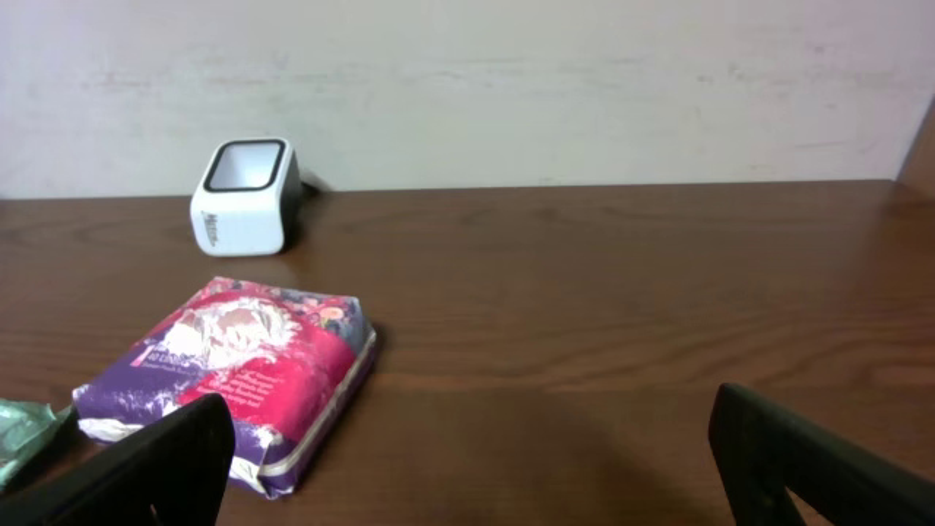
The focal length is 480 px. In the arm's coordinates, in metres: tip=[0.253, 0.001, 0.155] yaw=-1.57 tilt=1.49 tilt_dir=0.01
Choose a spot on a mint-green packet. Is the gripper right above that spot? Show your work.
Mint-green packet: at (31, 424)
Where the gripper would land: below the picture
Offset right in the picture ≈ -0.245 m
Offset up in the picture ≈ 0.114 m
Picture right, in the arm's axes = (cos(yaw), sin(yaw)) = (cos(-1.57), sin(-1.57)) = (0.001, -1.000)
Picture up, in the arm's axes = (-sin(yaw), cos(yaw)) = (1.000, 0.001)
Move = offset right × picture right + offset up × picture up = -0.245 × (0.001, -1.000) + 0.114 × (1.000, 0.001) = (0.114, 0.245) m
Target = tip + move = (0.253, 0.001) + (0.114, 0.245) = (0.367, 0.246) m
Length of the move = √(0.114² + 0.245²) = 0.270 m
Lined up (within 0.02 m)? 0.270 ≥ 0.02, so no
